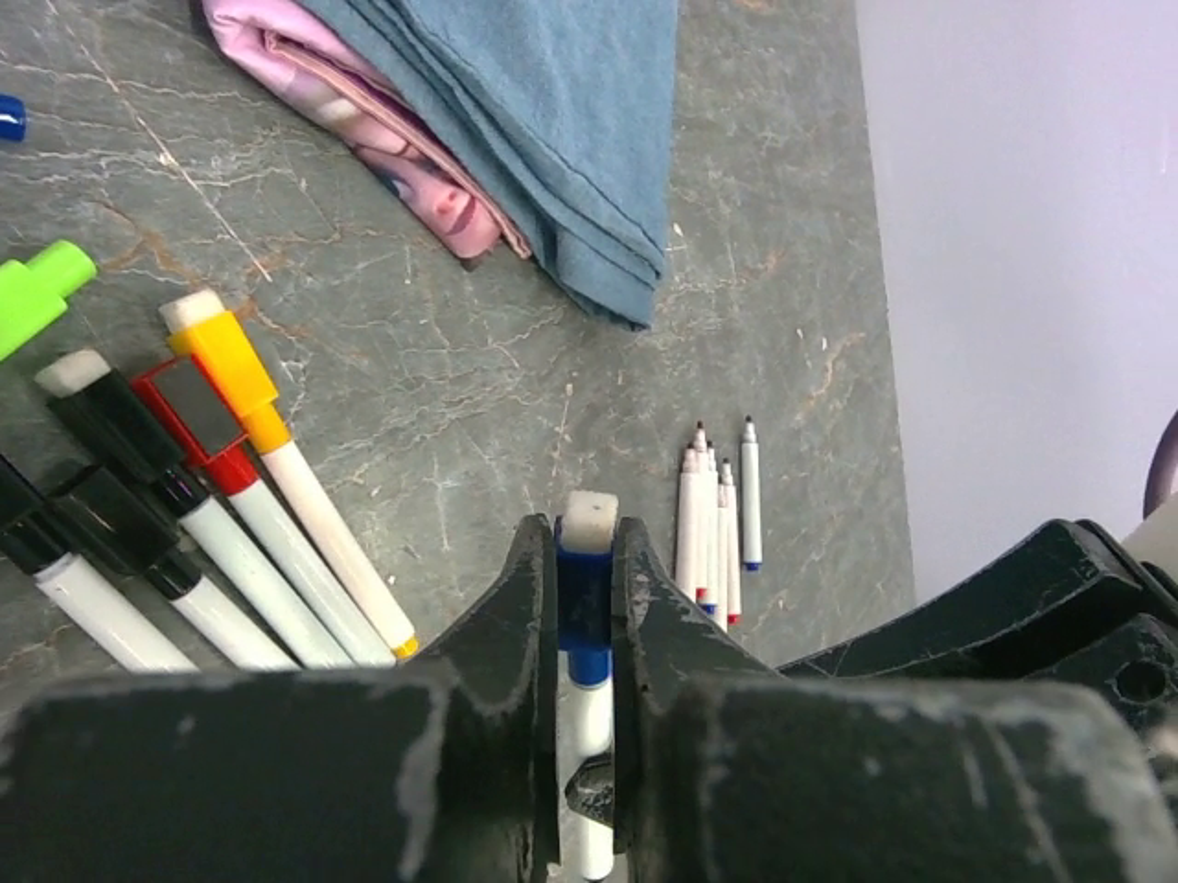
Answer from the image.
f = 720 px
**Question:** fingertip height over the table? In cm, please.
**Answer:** About 8.9 cm

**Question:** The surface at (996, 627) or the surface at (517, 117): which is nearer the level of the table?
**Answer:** The surface at (517, 117)

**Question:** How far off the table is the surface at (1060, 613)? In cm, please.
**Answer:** About 16.7 cm

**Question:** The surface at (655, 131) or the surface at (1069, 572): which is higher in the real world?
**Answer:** The surface at (1069, 572)

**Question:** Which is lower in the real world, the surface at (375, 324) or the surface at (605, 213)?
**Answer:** The surface at (375, 324)

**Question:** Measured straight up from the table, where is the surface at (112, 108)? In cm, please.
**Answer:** About 0.0 cm

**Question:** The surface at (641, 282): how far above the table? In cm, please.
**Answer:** About 2.5 cm

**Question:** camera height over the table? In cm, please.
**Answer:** About 18.3 cm

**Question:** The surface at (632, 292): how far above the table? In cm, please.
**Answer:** About 2.5 cm

